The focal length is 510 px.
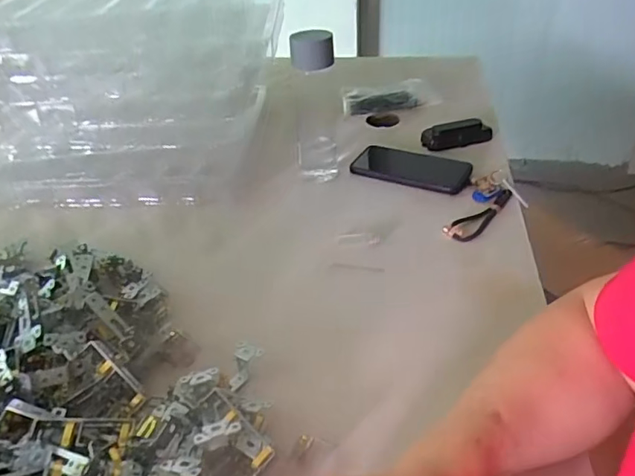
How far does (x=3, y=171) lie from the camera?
0.713m

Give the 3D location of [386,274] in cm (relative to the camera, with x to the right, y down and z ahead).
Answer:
(8.0, 4.2, 59.1)

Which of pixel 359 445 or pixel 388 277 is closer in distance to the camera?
pixel 359 445

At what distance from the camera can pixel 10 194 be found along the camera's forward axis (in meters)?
0.728

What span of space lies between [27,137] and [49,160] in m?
0.039

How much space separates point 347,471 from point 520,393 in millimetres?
148

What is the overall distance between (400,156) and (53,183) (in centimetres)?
51.1

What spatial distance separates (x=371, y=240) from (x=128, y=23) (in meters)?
0.391

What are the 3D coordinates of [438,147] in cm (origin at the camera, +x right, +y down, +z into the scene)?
(19.7, -14.7, 83.4)

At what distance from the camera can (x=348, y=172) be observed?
0.786m

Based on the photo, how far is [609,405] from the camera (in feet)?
1.234

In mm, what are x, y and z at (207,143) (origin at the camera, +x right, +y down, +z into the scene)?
(-157, -134, 731)

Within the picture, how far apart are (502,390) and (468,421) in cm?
3.9

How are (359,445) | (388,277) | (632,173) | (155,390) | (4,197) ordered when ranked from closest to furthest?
(359,445)
(155,390)
(388,277)
(4,197)
(632,173)

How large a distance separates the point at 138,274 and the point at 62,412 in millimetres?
192

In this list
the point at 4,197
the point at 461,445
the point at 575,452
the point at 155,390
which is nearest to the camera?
the point at 461,445

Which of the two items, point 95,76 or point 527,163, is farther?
point 527,163

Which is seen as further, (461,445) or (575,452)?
(575,452)

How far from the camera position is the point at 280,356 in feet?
1.625

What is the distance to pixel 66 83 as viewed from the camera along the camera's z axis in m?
0.645

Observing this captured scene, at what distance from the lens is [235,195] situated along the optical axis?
28.12 inches

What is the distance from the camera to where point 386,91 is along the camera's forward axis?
104.5 centimetres

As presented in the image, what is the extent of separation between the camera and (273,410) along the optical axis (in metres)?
0.425
